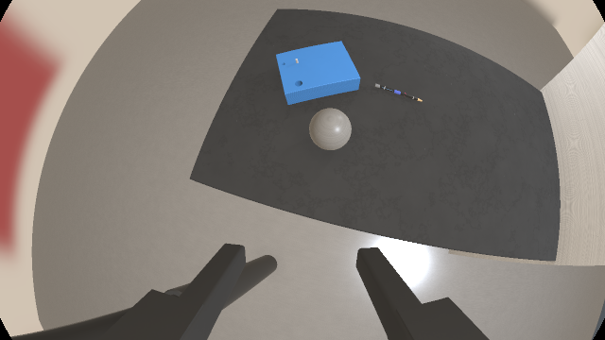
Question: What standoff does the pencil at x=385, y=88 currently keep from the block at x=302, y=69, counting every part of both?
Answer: 3.4 centimeters

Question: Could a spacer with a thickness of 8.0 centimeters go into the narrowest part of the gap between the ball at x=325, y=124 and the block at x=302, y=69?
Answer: No

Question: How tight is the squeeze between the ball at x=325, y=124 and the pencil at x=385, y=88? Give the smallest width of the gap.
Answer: 11.4 centimeters

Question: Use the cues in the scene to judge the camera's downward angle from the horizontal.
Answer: 73°

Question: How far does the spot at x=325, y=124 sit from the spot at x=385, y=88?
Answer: 17.5 centimeters

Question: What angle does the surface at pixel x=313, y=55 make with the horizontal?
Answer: 0°

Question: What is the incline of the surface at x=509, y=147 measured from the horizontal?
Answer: 0°

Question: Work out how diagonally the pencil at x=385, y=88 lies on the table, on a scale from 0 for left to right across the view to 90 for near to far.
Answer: 20°

